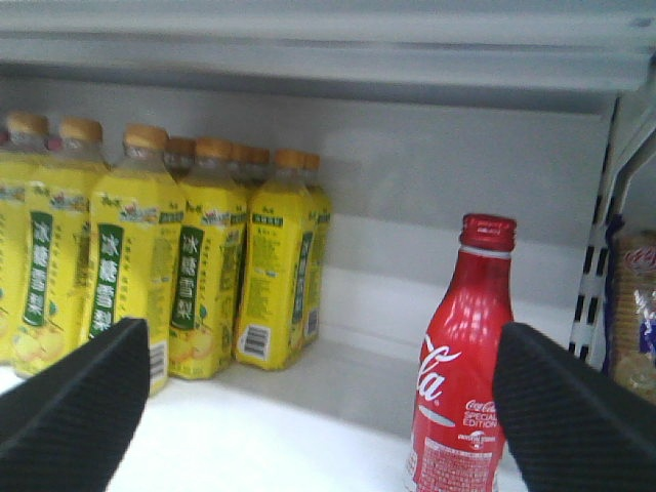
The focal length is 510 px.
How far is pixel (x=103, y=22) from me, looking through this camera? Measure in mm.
383 millimeters
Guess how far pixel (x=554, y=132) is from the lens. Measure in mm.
498 millimeters
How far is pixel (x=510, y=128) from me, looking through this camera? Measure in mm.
512 millimeters
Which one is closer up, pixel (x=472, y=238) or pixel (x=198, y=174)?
pixel (x=472, y=238)
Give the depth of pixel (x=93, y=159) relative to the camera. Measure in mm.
424 millimeters
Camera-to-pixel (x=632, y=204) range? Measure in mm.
453 millimeters
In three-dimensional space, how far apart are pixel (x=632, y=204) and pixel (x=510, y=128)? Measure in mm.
132 millimeters
